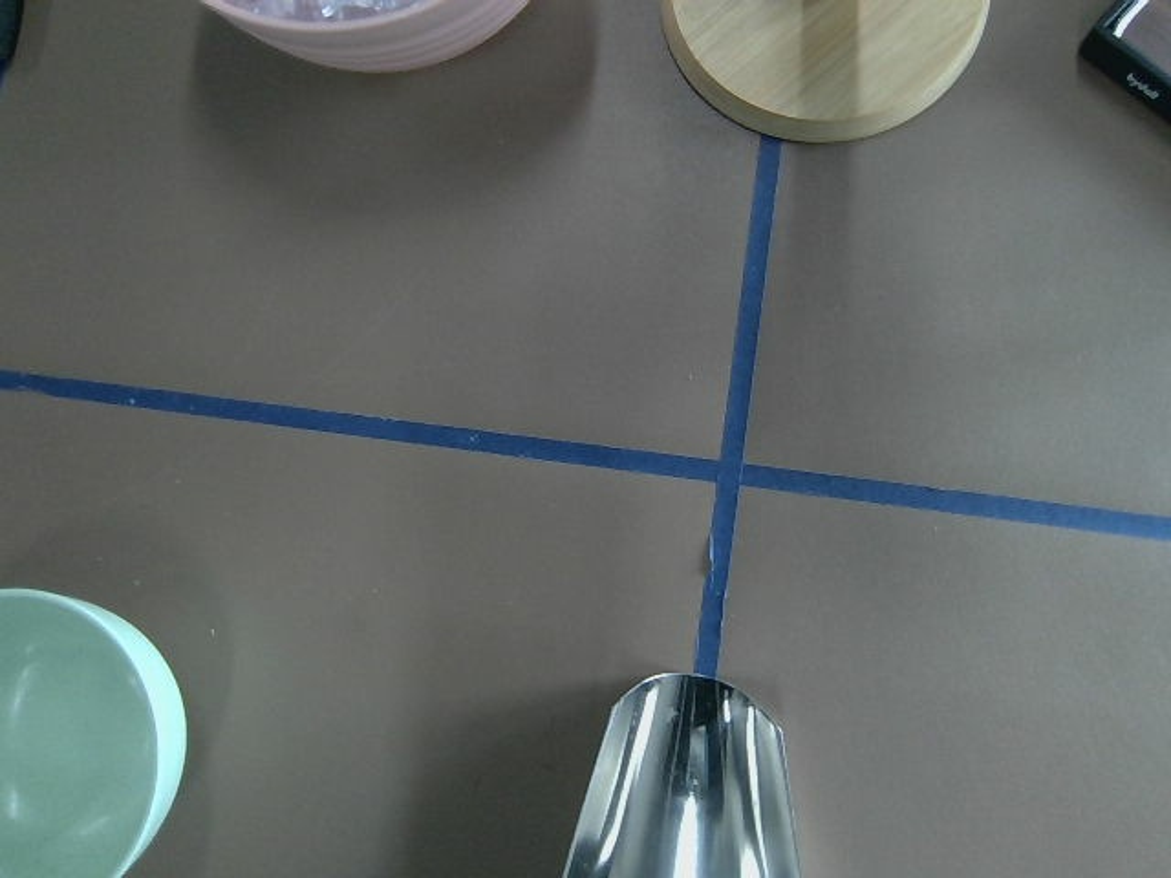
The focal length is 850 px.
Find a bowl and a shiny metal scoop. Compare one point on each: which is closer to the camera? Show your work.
Bowl: pixel (92, 705), depth ≈ 38.8 cm
Shiny metal scoop: pixel (688, 785), depth ≈ 34.6 cm
Compare the depths: 34.6 < 38.8
Closer: shiny metal scoop
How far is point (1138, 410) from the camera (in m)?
0.37
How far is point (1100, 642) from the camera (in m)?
0.36
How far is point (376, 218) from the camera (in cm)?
41.0
